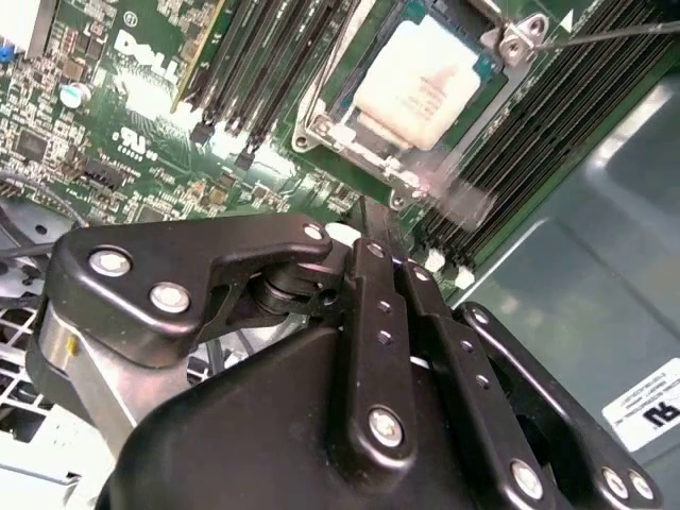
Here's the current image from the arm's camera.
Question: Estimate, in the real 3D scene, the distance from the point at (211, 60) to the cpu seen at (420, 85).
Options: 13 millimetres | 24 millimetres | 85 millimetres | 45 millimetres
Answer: 85 millimetres

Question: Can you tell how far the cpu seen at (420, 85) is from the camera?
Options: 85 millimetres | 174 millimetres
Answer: 174 millimetres

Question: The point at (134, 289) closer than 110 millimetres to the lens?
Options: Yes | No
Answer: Yes

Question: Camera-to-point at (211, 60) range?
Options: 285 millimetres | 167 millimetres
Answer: 167 millimetres

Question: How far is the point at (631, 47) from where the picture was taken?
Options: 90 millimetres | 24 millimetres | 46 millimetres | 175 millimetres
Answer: 175 millimetres

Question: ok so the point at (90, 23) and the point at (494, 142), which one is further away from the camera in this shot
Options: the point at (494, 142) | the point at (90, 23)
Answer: the point at (494, 142)

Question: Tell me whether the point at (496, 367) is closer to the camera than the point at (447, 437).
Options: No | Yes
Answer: No

